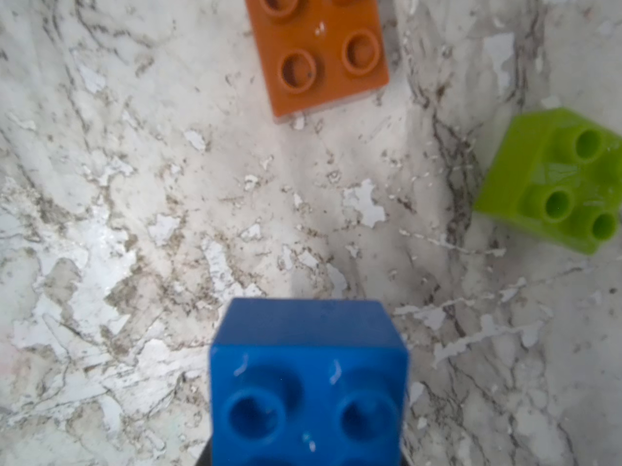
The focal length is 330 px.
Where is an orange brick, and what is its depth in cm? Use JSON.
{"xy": [314, 33], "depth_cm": 8.3}
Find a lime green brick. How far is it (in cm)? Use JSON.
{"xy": [562, 180], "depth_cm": 9.5}
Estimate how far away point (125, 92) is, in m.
0.101
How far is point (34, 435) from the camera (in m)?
0.124
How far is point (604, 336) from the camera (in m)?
0.130
